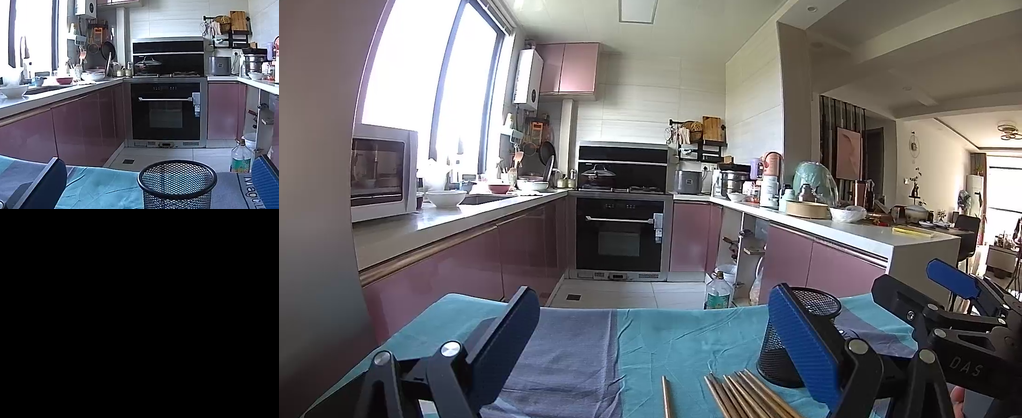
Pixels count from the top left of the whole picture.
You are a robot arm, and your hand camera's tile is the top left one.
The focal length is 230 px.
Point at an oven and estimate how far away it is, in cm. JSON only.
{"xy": [166, 110], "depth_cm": 242.9}
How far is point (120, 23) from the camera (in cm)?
283.1
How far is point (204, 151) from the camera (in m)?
2.334
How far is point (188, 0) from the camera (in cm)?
277.1
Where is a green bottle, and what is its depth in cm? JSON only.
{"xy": [240, 159], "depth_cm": 166.7}
